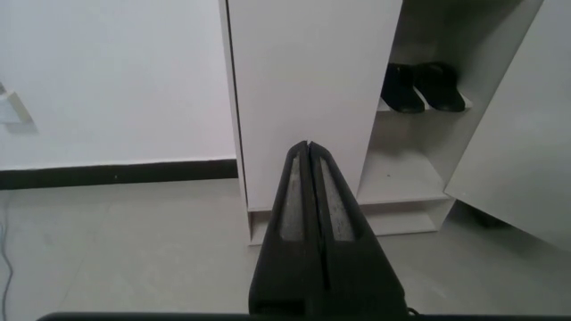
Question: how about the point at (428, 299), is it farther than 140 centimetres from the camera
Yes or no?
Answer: No

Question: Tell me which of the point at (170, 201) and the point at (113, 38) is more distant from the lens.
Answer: The point at (170, 201)

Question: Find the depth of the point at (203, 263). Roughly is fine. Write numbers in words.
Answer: Seventy-seven centimetres

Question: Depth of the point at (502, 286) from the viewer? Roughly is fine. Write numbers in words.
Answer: Seventy-five centimetres

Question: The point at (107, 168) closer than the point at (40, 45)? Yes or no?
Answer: No

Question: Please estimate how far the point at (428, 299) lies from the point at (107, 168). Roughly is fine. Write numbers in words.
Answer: Ninety-eight centimetres

